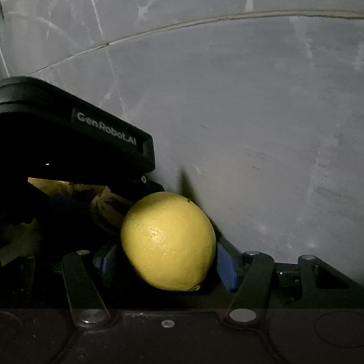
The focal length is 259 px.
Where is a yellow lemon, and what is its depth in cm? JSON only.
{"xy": [168, 240], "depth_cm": 11.5}
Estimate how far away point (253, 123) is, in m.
0.101
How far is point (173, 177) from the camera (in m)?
0.173
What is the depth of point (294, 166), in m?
0.095
